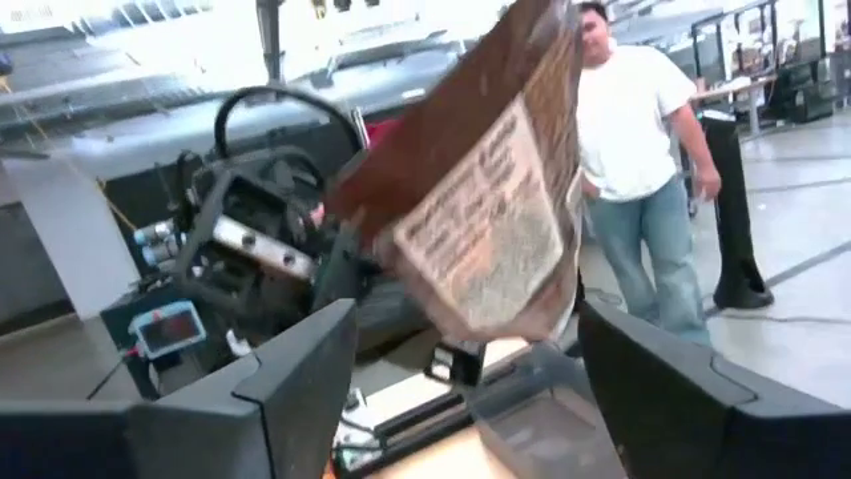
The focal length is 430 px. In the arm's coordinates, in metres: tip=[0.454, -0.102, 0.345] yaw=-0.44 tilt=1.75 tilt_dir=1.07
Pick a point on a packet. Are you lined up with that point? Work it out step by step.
Packet: at (462, 208)
Going straight down, the gripper lands at: (469, 314)
Error right in the image ≈ 0.006 m
Error up in the image ≈ -0.006 m (as if seen from straight overhead; perspective puts the point's pixel above the landing spot)
Image right, in the arm's axes = (cos(yaw), sin(yaw)) = (cos(-0.44), sin(-0.44)) = (0.905, -0.426)
Image up, in the arm's axes = (-sin(yaw), cos(yaw)) = (0.426, 0.905)
Move = error right × image right + error up × image up = 0.006 × (0.905, -0.426) + (-0.006) × (0.426, 0.905) = (0.003, -0.008) m
New position = tip + move = (0.454, -0.102) + (0.003, -0.008) = (0.457, -0.110) m
Distance to move = √(0.003² + (-0.008)²) = 0.009 m
Lined up (within 0.02 m)? 0.009 < 0.02, so yes
